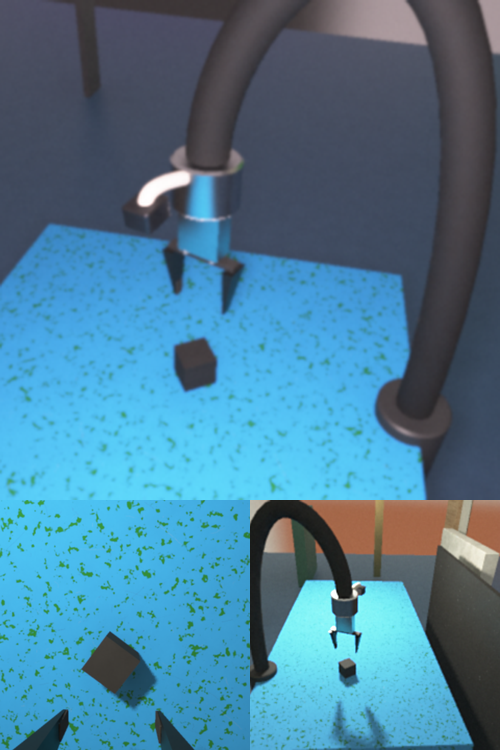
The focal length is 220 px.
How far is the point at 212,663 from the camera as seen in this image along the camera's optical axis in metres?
0.259

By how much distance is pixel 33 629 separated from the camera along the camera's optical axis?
10.23 inches

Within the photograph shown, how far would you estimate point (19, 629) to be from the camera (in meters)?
0.260

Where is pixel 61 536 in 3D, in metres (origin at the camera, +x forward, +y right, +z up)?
(0.250, -0.072, 0.099)

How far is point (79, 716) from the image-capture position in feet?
0.878

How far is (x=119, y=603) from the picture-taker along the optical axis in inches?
10.05

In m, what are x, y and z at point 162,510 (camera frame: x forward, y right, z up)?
(0.246, 0.041, 0.125)

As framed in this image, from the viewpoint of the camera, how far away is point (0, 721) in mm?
270

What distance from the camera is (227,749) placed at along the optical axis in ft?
0.876

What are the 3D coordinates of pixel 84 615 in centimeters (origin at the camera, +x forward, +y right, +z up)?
(25.7, -4.7, 1.0)

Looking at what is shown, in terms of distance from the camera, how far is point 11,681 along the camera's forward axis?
0.266 metres

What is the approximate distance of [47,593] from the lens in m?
0.256
